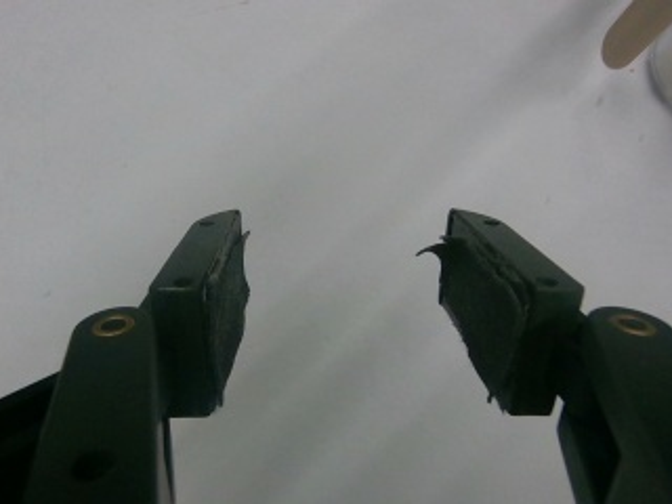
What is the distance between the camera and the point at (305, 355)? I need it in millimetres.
Roughly 161 mm from the viewpoint.

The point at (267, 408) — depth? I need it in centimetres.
Around 15.5 cm.

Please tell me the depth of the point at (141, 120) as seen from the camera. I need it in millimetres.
Maybe 193 mm.

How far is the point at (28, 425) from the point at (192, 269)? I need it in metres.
My estimate is 0.034 m.

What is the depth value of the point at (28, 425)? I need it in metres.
I'd say 0.064 m.

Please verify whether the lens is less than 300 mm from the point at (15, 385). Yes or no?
Yes

